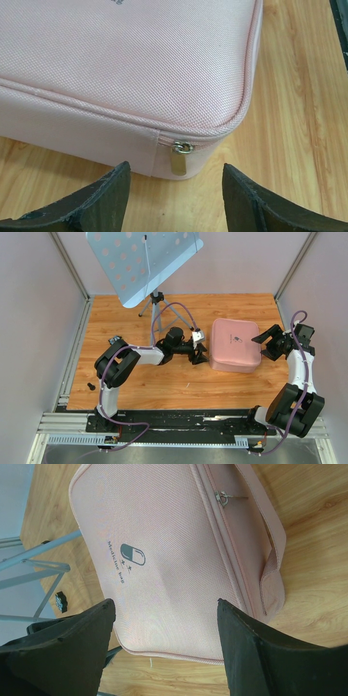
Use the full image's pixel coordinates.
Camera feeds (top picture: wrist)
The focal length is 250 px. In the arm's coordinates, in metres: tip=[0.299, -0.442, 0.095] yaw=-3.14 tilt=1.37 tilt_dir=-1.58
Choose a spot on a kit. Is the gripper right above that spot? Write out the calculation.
Kit: at (102, 57)
Where the gripper would land: (166, 200)
Offset right in the picture: about -0.049 m
Offset up in the picture: about 0.062 m
Picture right, in the arm's axes = (cos(yaw), sin(yaw)) = (cos(-3.14), sin(-3.14)) = (-1.000, -0.002)
Picture up, in the arm's axes = (-sin(yaw), cos(yaw)) = (0.002, -1.000)
Move = offset right * picture right + offset up * picture up = -0.049 * (-1.000, -0.002) + 0.062 * (0.002, -1.000) = (0.049, -0.062) m
Target = tip + move = (0.299, -0.442) + (0.049, -0.062) = (0.348, -0.504) m
Distance to move = sqrt(0.049^2 + (-0.062)^2) = 0.079 m
Lined up (within 0.02 m)? 0.079 >= 0.02, so no
